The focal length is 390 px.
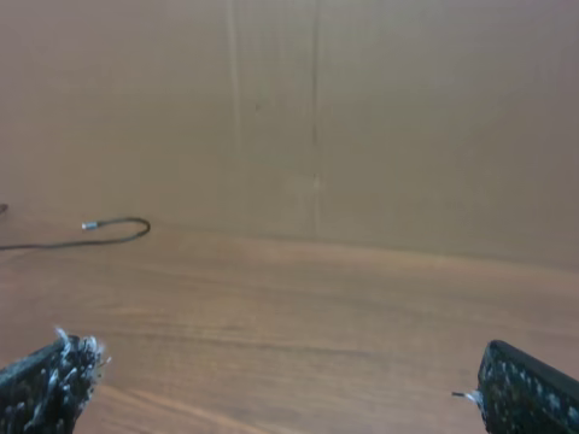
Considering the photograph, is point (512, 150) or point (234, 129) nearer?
point (512, 150)

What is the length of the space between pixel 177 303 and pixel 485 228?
470 millimetres

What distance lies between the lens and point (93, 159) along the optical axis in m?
0.79

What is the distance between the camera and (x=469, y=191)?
587mm

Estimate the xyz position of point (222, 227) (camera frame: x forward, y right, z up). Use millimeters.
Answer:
(750, -128, -20)

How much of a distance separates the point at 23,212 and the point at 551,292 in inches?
40.35

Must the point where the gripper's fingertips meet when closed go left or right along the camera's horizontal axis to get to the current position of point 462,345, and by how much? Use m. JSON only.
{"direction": "right", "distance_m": 0.195}

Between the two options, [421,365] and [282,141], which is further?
[282,141]

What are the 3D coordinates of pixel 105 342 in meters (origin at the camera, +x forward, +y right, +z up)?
(0.467, -0.220, -0.151)

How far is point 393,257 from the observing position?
24.93 inches

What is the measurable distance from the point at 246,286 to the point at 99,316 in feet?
0.65

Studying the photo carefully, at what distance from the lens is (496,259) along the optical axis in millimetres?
610

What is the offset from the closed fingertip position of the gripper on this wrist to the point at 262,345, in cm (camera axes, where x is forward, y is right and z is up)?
(35.9, -3.2, -11.4)

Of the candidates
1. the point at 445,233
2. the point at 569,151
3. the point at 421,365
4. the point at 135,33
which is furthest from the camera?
the point at 135,33

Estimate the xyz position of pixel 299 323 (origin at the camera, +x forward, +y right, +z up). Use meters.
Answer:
(0.487, 0.013, -0.132)

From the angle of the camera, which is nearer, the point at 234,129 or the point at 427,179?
the point at 427,179

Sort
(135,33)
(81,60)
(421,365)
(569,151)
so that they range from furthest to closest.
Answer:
(81,60), (135,33), (569,151), (421,365)

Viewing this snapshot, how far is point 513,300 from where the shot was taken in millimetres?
512

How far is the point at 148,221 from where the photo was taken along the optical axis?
800mm

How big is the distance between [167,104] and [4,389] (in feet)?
2.26

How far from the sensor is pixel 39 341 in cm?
47.2

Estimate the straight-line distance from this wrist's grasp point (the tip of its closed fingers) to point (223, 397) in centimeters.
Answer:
33.1

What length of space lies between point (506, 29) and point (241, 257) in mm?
499

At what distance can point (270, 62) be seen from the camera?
612 millimetres

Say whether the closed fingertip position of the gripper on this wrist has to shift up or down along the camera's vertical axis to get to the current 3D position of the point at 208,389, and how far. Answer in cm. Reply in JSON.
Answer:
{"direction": "down", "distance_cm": 14.0}

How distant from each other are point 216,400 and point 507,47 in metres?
0.55

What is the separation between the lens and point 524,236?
0.59m
